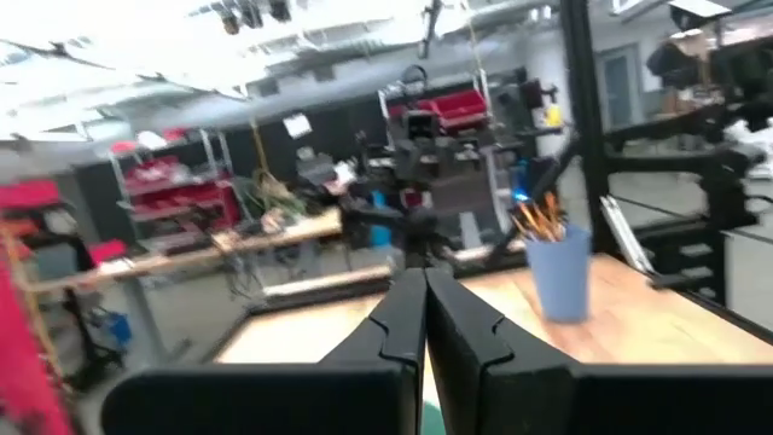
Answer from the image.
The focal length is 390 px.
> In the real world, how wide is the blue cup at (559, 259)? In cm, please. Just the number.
6.8
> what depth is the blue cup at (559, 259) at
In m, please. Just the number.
0.505
